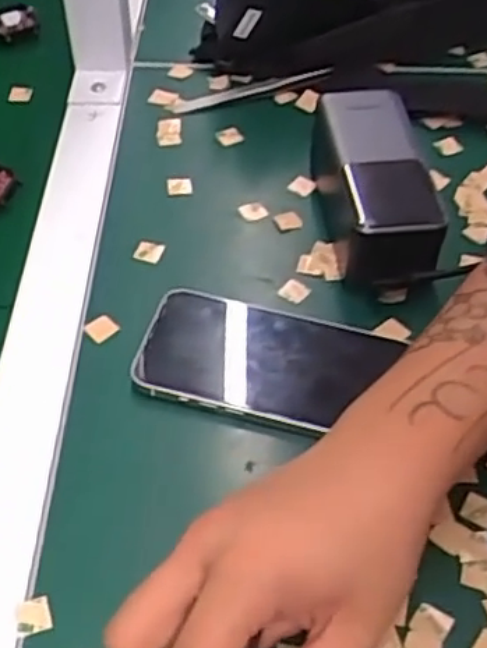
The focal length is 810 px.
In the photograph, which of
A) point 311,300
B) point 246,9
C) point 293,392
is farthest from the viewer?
point 246,9

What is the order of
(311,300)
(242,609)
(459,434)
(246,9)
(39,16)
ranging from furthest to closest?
(39,16), (246,9), (311,300), (459,434), (242,609)

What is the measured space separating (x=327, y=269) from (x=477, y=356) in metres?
0.156

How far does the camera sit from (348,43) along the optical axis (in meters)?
0.606

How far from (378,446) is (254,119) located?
354mm

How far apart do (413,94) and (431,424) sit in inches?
13.52

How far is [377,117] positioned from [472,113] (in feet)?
0.357

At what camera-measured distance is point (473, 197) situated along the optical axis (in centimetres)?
54.3

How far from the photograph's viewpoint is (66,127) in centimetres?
60.2

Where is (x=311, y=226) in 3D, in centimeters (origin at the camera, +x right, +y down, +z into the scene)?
(4.3, -6.2, 52.3)

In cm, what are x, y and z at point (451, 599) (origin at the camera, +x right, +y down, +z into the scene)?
(9.2, 12.3, 35.9)

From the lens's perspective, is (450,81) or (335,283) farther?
(450,81)

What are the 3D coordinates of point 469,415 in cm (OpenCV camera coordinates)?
(9.2, 3.8, 33.5)

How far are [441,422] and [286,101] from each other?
1.166ft

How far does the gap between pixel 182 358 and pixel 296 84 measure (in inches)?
10.78

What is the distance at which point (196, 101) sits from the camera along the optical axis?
1.994ft

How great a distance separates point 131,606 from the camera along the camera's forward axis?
28.9cm

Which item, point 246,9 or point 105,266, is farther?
point 246,9

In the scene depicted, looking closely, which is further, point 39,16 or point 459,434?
point 39,16

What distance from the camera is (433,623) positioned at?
0.351 metres

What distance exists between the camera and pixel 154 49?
0.847m

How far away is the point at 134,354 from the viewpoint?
44.9 centimetres

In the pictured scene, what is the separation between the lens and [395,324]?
1.532ft
